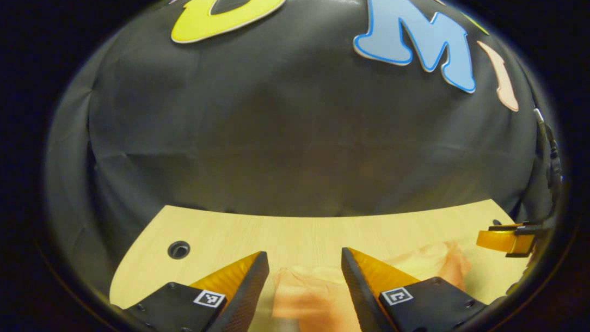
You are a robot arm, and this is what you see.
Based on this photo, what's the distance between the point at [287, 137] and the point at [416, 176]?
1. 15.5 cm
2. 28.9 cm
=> 2
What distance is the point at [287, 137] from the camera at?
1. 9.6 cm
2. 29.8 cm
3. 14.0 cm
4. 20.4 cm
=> 2
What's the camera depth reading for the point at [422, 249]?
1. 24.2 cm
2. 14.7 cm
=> 1
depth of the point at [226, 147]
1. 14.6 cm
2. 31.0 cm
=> 2
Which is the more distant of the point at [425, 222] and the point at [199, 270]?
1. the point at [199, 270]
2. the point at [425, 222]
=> 2
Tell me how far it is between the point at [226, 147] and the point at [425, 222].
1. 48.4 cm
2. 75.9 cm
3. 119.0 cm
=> 1
